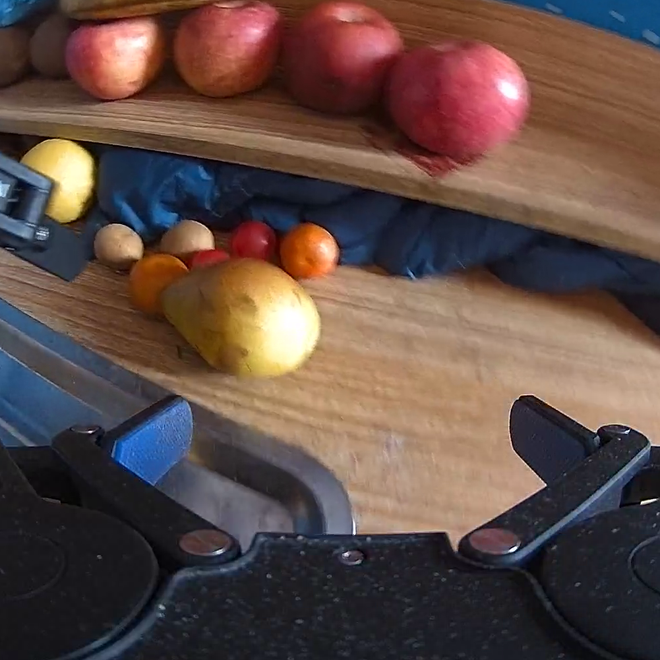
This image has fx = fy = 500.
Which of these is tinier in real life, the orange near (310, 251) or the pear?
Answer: orange
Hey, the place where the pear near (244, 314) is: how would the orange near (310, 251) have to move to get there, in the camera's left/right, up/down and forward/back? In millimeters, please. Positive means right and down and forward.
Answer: (-21, 29, -65)
